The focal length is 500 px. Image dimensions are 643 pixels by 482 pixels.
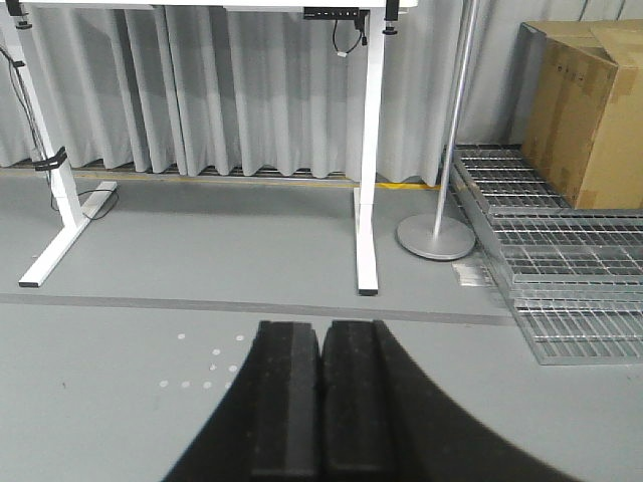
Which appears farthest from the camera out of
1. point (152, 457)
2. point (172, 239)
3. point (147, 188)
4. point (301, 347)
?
point (147, 188)

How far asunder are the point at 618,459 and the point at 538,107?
1.201 meters

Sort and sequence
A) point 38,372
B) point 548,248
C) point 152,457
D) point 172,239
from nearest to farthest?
point 152,457 → point 38,372 → point 548,248 → point 172,239

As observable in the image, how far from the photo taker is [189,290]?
60.61 inches

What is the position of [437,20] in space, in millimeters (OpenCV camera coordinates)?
(433, -749, 1828)

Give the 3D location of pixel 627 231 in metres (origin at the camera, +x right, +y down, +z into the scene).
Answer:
(0.986, 0.020, 1.601)

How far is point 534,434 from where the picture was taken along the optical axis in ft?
3.661

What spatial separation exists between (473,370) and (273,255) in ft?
2.449

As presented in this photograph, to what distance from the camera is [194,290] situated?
1.539 metres

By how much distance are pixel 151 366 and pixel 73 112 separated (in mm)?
1309

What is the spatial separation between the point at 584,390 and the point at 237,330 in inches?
35.27

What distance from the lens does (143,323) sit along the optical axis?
55.53 inches

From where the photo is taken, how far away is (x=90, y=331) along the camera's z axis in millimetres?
1382

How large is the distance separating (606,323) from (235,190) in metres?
1.421

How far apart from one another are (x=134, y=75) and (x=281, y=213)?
79.1cm

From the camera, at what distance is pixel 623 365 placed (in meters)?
1.291

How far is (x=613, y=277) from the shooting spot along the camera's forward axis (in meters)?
1.439

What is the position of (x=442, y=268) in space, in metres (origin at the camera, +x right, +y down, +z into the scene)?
(0.408, 0.144, 1.644)

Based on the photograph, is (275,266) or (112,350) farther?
(275,266)

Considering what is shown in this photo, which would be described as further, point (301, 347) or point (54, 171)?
point (54, 171)

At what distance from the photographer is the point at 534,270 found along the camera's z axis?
4.882 feet

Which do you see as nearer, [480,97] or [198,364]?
[198,364]

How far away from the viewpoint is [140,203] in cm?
201.2
